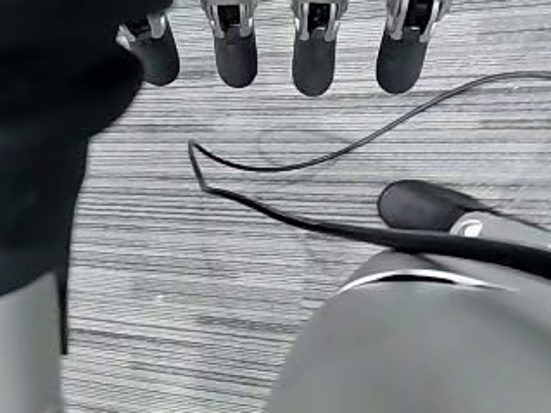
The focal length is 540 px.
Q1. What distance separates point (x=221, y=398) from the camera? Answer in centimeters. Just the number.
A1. 70.2

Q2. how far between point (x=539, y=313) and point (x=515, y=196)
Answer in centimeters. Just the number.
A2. 39.2

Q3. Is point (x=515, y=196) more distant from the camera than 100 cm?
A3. no

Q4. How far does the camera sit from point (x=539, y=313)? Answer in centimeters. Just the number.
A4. 21.7

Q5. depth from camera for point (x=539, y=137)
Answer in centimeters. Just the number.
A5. 56.8

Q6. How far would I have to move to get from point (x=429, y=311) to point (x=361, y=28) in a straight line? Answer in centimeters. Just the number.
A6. 48.5

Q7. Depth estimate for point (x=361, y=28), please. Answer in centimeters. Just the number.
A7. 62.9

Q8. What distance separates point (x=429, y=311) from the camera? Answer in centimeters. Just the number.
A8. 21.3

